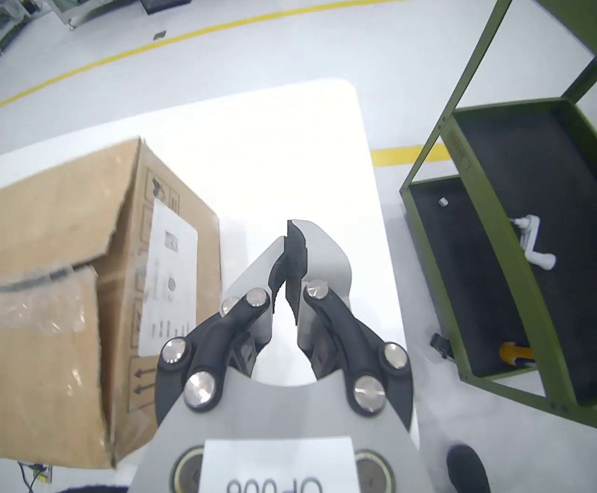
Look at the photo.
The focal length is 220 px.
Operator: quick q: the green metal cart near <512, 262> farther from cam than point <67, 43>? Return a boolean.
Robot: false
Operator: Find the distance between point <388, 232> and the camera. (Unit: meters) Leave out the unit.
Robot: 0.908
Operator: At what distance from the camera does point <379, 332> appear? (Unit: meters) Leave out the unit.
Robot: 0.256
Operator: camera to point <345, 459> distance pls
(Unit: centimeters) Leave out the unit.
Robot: 4.4
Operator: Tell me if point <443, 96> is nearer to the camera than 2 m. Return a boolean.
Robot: true
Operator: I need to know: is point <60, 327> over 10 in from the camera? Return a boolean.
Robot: false
